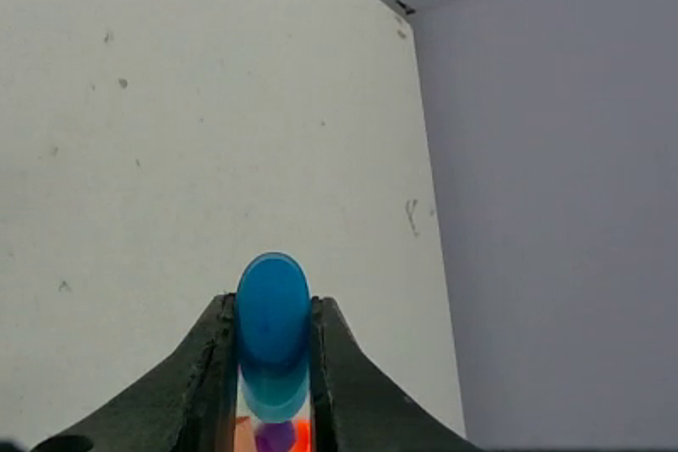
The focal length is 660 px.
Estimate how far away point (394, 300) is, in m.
0.675
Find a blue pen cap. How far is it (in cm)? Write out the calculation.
Pixel: (275, 312)
Endpoints: (272, 253), (272, 420)
Size in pixels = 420 - 253 = 167 px
True size: about 3.5 cm
Depth = focal length * true size / size in pixels = 660 * 3.5 / 167 = 13.8 cm
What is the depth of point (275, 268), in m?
0.138
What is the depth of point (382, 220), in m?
0.683
